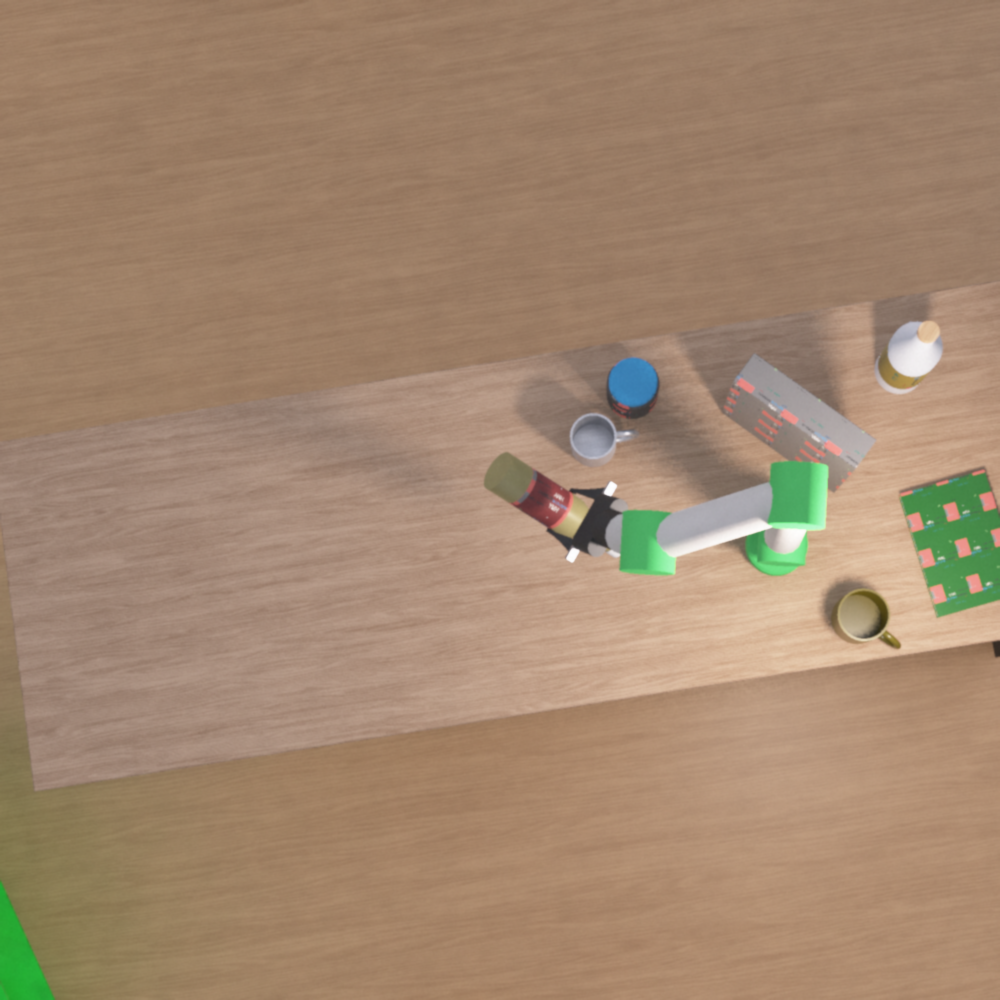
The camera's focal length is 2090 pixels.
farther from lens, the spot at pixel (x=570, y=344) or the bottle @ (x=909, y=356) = The spot at pixel (x=570, y=344).
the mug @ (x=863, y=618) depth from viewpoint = 323 cm.
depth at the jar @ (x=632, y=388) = 318 cm.
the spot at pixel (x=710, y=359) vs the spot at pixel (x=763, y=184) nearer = The spot at pixel (x=710, y=359).
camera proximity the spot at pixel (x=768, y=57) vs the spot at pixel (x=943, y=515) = The spot at pixel (x=943, y=515).
